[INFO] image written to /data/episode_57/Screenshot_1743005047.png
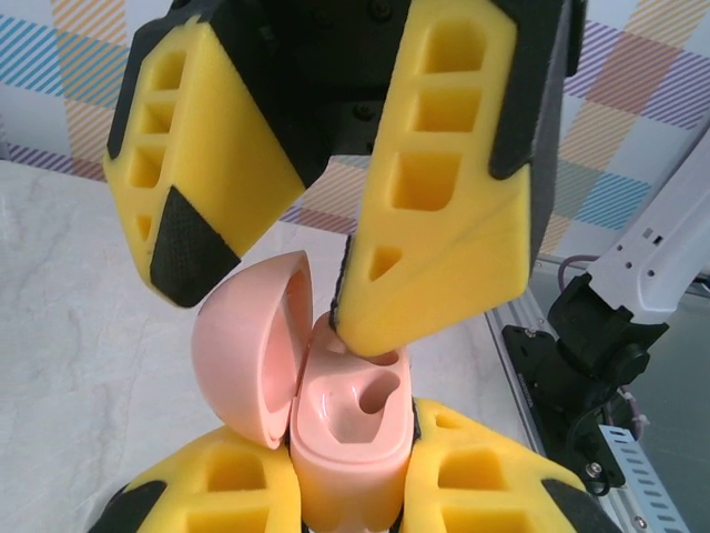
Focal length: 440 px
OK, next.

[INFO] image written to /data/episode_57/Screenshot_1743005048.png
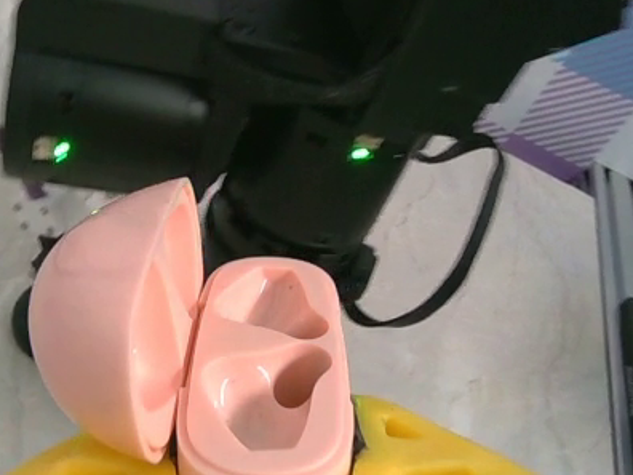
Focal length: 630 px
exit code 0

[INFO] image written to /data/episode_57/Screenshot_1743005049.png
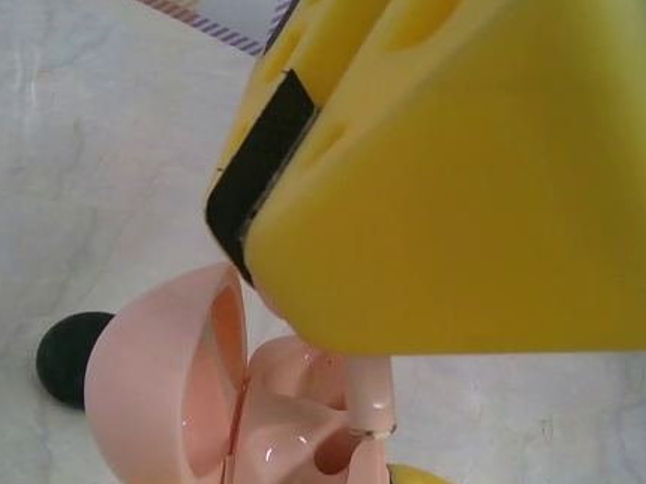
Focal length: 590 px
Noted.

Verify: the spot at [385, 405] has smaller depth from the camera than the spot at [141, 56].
yes

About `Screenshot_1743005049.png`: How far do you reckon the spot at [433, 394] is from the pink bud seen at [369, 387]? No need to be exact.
0.27 m

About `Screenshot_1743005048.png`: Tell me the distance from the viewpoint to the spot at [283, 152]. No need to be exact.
0.19 m

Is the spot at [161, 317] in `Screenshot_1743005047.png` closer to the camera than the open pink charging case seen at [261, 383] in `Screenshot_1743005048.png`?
no

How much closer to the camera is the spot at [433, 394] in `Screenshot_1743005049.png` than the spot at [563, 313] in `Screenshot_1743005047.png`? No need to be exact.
0.08 m

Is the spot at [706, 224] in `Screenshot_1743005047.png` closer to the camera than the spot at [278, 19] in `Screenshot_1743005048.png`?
no

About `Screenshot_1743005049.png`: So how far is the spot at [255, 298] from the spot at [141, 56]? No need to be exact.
0.30 m

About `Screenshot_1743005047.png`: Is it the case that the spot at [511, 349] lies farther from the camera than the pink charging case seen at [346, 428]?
yes

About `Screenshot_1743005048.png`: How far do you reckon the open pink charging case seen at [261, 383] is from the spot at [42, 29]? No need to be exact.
0.11 m

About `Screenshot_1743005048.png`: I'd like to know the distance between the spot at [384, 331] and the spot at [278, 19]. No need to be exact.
0.28 m

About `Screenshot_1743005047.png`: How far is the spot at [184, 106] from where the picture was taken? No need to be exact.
0.09 m

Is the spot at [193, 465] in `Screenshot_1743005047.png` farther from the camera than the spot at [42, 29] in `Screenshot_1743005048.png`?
no

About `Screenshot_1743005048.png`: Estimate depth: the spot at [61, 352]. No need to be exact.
0.06 m

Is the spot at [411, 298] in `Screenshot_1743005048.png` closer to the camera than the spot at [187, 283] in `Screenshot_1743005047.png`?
no

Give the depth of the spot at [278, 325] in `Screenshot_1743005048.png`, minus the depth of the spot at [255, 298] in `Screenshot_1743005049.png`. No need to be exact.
-0.24 m

